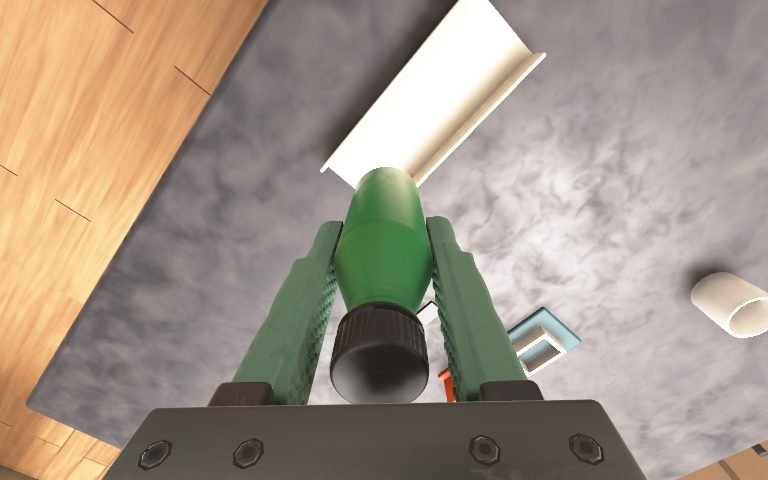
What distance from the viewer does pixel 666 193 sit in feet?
1.27

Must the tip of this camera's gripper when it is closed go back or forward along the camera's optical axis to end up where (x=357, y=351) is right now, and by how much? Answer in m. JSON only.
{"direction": "back", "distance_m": 0.086}

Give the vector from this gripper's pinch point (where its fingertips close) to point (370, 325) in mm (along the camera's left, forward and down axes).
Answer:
(4, -82, 25)

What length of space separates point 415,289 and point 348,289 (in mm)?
22

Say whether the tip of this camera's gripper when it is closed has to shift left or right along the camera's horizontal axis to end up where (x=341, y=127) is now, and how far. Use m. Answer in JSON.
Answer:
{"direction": "left", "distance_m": 0.046}

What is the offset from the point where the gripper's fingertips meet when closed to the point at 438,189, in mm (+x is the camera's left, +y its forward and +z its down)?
(-62, 224, -55)

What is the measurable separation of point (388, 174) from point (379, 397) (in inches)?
4.82

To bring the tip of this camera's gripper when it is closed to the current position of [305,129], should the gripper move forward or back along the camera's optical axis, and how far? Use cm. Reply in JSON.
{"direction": "forward", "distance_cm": 19.7}

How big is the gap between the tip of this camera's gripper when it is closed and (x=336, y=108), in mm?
236

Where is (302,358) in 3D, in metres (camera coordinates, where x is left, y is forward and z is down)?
(0.022, 0.090, 0.031)

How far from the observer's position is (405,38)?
12.81 inches

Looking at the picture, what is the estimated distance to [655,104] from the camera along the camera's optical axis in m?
0.35

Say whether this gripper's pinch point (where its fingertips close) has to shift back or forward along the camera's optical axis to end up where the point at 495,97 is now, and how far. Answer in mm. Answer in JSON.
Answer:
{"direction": "forward", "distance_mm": 159}

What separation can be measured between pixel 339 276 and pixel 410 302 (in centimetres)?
3.0

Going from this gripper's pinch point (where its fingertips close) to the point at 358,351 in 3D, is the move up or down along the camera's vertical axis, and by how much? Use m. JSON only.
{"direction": "down", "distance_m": 0.030}

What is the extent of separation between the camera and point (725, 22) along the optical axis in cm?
31.5

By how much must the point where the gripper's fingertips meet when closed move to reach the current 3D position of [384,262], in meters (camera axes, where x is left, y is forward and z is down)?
(0.000, -0.056, 0.010)

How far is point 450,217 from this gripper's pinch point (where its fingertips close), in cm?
25.3

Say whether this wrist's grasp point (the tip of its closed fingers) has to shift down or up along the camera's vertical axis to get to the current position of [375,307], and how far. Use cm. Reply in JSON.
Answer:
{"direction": "down", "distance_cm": 2.2}

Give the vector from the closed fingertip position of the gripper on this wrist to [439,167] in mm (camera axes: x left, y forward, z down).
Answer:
(-62, 212, -78)
